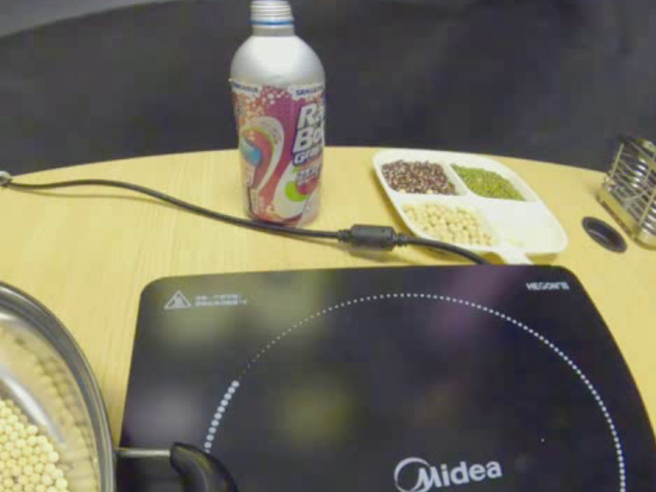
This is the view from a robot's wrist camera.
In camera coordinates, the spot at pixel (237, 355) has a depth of twenty centimetres.
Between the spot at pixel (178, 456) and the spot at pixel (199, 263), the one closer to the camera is the spot at pixel (178, 456).
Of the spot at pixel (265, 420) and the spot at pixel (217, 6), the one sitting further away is the spot at pixel (217, 6).
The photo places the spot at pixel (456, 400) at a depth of twenty centimetres.
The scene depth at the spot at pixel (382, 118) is sixty-two centimetres.
